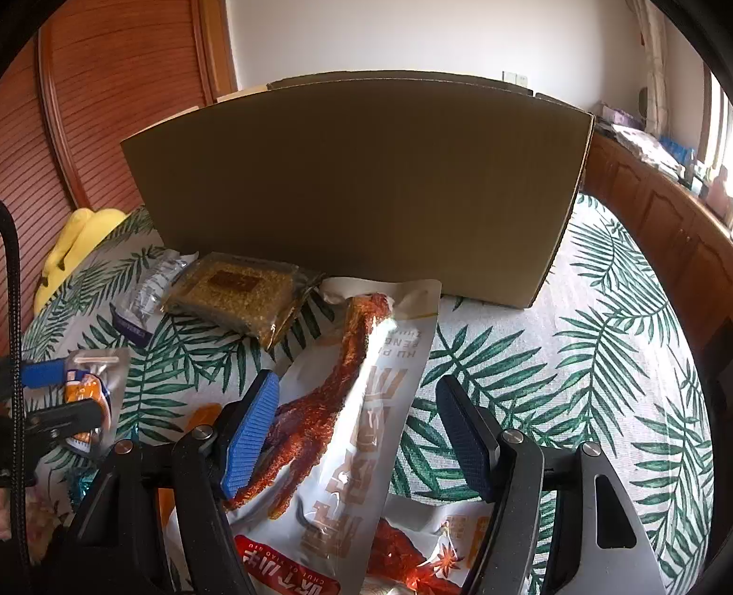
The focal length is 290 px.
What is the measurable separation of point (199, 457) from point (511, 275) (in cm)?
16.3

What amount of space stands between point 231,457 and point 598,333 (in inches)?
8.18

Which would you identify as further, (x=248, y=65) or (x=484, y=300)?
(x=248, y=65)

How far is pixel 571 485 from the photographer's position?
52 millimetres

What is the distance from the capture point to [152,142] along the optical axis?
134mm

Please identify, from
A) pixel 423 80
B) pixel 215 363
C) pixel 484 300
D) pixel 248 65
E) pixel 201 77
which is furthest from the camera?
pixel 248 65

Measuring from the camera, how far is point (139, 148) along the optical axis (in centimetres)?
14.0

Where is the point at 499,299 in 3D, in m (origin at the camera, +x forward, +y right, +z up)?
(0.163, 0.080, -0.001)

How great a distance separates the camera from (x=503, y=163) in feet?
0.345

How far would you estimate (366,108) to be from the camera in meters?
0.103

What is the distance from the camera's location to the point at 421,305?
5.77 inches

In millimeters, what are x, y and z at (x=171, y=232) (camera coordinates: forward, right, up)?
(201, -163, 56)

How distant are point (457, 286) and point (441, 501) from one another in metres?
0.116

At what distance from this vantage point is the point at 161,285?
176 mm

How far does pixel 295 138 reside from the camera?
0.121m

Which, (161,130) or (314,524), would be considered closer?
(314,524)

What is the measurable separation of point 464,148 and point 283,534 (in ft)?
0.533

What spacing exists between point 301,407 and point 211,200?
0.465 feet

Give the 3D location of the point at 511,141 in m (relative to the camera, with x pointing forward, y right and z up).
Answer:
(0.097, 0.061, 0.065)

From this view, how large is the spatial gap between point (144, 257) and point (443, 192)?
285 millimetres

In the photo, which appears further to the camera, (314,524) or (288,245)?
(288,245)

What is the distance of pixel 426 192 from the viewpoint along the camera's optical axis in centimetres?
12.7

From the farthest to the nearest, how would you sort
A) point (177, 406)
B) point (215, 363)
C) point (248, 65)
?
1. point (248, 65)
2. point (215, 363)
3. point (177, 406)
